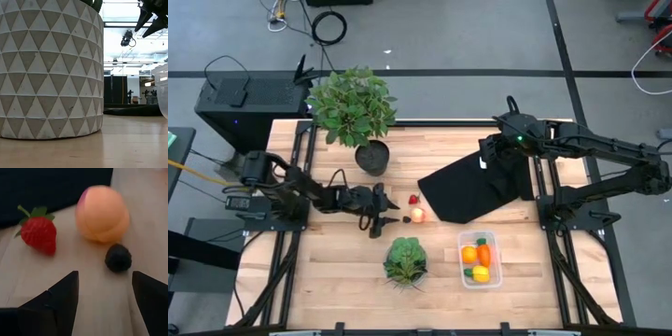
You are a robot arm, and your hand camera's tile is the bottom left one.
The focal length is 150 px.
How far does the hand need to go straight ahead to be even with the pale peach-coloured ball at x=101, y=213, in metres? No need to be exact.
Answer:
0.03 metres
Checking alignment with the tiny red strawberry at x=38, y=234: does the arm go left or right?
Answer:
Left
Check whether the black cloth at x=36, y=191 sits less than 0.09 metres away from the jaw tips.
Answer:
No
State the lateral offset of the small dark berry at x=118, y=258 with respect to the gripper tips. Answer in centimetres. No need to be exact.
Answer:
1 centimetre right
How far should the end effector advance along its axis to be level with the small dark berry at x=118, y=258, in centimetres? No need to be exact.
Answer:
2 centimetres
